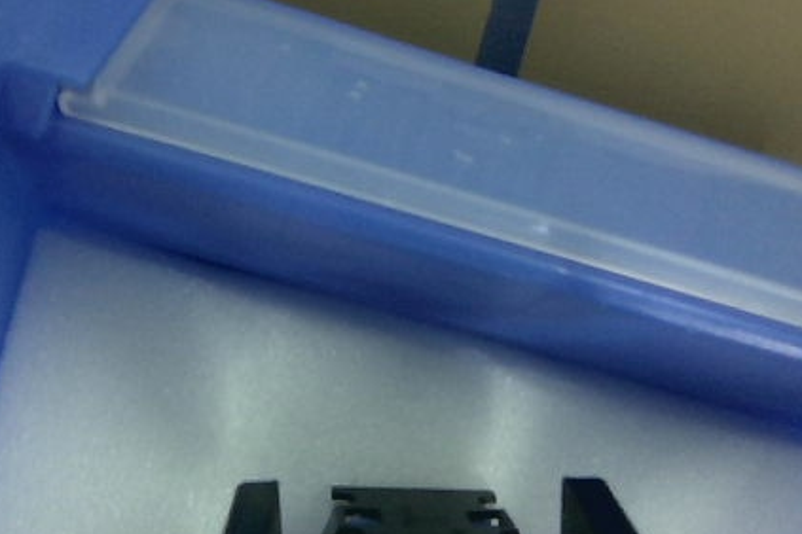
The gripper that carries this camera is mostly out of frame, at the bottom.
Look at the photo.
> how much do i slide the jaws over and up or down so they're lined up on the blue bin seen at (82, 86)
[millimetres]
51 millimeters to the left, then 79 millimeters up
